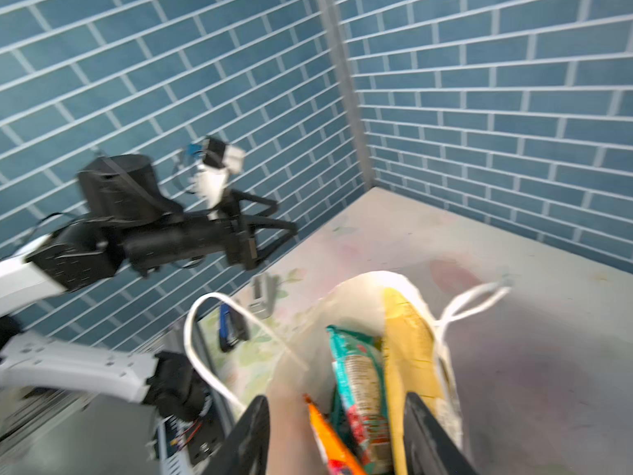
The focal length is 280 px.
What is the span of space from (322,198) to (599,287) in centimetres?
72.9

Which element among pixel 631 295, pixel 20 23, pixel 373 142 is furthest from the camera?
pixel 373 142

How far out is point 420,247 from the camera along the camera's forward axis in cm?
70.7

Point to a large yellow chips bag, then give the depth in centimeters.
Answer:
(410, 354), 27.4 centimeters

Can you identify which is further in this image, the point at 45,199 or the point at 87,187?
the point at 45,199

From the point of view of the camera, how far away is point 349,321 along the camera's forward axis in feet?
1.168

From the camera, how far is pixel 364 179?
104.0cm

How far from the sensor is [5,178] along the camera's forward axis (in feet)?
1.861

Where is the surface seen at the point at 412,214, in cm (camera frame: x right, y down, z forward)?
(28.7, -6.3, 81.6)

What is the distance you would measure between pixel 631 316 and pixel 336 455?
54.6cm

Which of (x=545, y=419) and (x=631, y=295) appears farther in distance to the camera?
(x=631, y=295)

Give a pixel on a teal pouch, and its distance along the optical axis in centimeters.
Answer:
(356, 376), 29.4 centimeters

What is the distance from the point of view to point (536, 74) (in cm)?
46.6

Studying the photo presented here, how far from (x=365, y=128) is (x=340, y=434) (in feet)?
2.755

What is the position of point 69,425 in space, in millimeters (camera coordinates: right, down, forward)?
(-593, 423, 685)

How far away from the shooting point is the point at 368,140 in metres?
0.948

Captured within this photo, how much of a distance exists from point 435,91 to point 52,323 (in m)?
1.017

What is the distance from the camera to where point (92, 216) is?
324mm

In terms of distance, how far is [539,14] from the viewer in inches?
16.70
